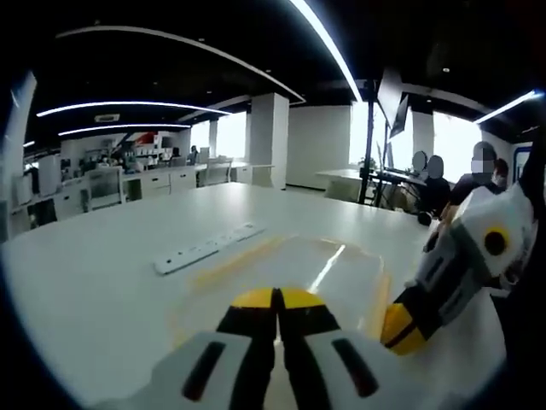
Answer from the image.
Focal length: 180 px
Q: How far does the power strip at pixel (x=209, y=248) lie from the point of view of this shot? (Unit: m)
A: 0.34 m
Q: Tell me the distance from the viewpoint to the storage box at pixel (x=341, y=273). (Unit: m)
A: 0.27 m
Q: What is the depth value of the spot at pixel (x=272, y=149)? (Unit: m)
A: 4.39 m
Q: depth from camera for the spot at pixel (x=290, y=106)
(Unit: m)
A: 5.23 m
